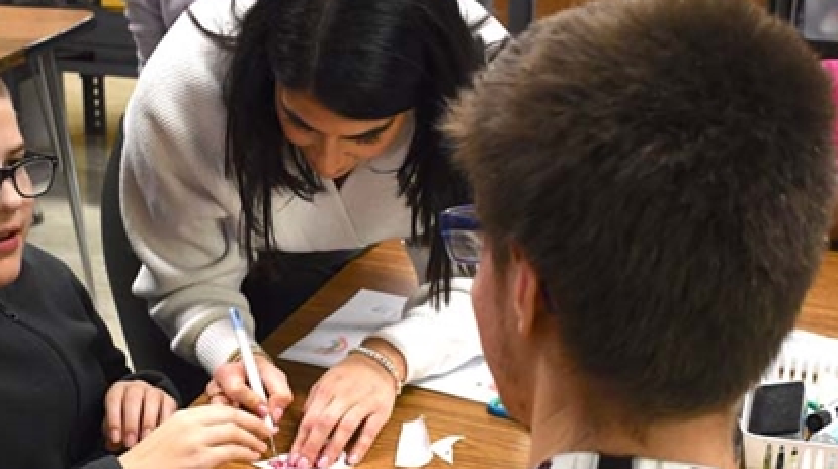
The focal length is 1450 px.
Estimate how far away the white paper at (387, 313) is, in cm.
174.9
